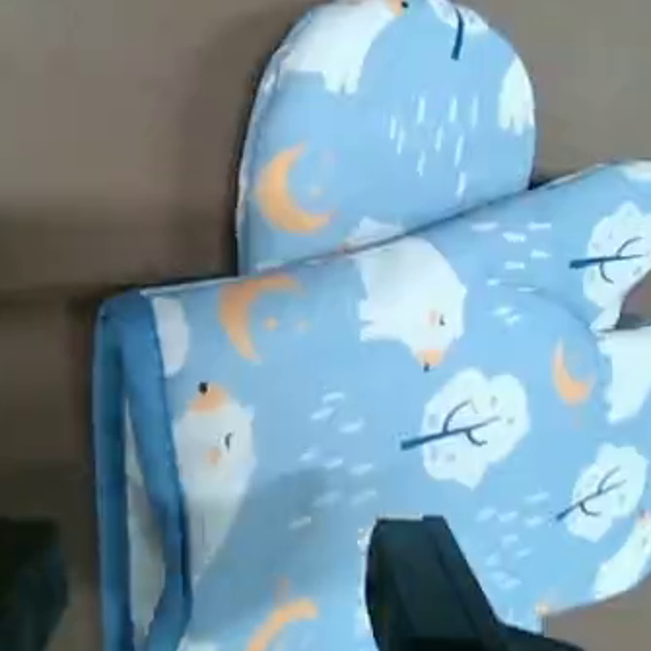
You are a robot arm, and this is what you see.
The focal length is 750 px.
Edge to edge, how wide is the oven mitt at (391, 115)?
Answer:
6.8 cm
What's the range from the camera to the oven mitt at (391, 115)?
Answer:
21.7 cm
